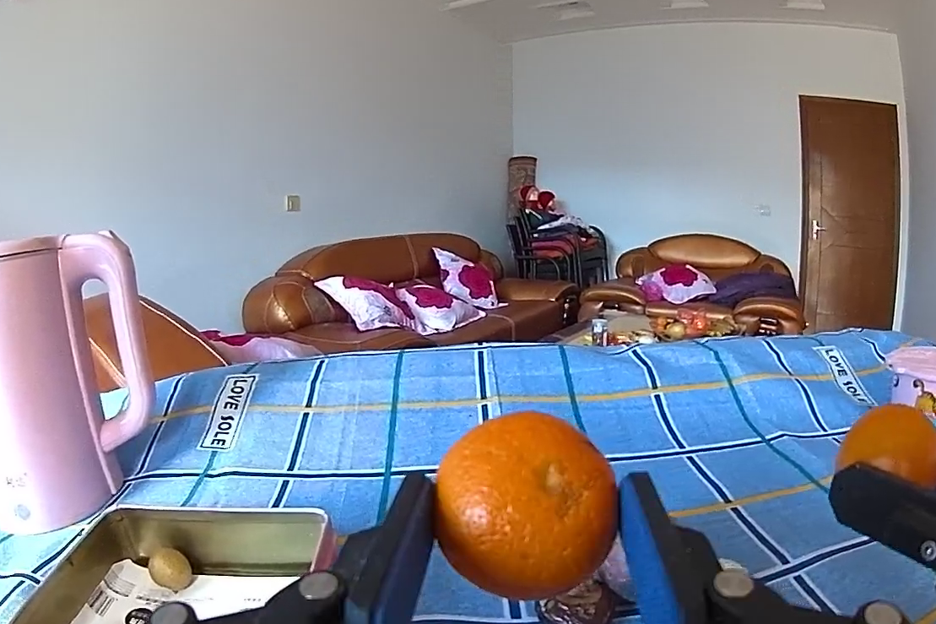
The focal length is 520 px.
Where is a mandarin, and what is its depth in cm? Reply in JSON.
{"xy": [527, 514], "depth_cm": 10.5}
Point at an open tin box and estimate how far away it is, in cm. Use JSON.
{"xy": [119, 610], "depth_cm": 19.1}
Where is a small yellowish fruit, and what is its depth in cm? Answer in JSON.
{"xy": [170, 569], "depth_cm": 21.7}
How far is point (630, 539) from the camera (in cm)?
10.6
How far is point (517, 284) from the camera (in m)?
3.65
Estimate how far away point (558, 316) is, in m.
3.41
